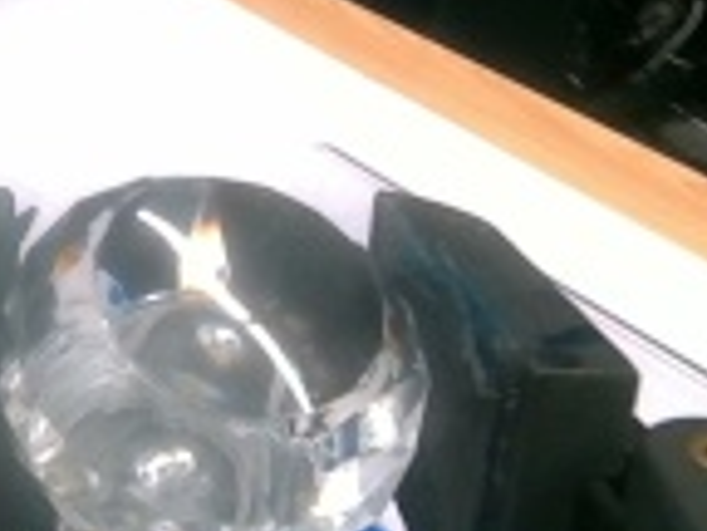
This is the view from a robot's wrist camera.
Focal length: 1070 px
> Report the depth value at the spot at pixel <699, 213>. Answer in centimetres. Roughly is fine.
53 cm
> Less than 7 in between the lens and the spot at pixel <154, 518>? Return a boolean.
true
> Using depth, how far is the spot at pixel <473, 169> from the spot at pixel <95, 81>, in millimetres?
181 mm
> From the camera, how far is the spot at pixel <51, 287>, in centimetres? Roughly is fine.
9 cm
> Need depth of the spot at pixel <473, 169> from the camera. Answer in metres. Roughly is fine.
0.50 m
